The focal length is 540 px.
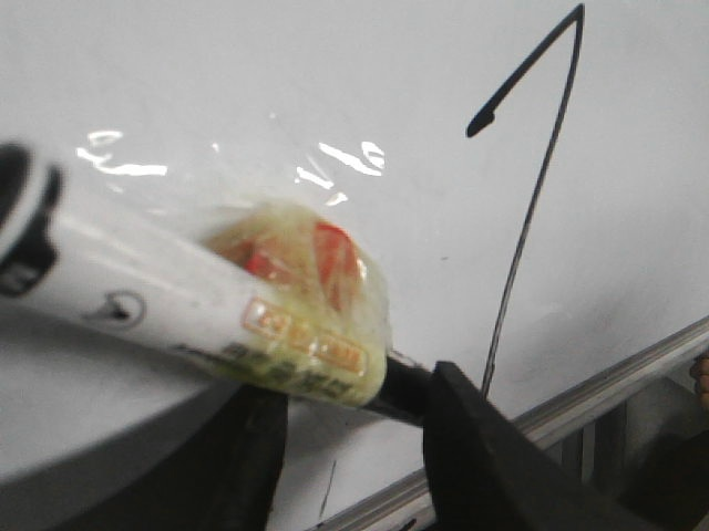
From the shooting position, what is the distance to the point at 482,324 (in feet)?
0.574

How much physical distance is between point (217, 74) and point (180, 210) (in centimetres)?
2.7

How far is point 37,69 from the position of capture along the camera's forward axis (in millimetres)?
87

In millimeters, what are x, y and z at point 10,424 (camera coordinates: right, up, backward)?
(-62, -32, -98)

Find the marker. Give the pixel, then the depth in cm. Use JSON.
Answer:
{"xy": [199, 303], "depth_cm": 7.0}

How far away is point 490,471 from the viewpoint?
8.4 centimetres

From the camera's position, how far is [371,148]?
5.11 inches

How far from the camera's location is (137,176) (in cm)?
10.2

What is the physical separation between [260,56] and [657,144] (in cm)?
16.5

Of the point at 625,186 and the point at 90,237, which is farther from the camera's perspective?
the point at 625,186

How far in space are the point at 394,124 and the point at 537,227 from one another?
7.1 centimetres

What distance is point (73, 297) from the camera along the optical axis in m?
0.061

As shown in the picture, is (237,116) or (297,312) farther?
(237,116)

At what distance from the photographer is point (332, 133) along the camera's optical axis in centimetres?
12.2

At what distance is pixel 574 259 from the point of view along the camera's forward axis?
19.7cm

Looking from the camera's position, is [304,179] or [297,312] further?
[304,179]

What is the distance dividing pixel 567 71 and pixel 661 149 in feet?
0.244

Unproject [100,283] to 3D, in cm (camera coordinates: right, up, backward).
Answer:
(-2.9, -0.5, -6.2)
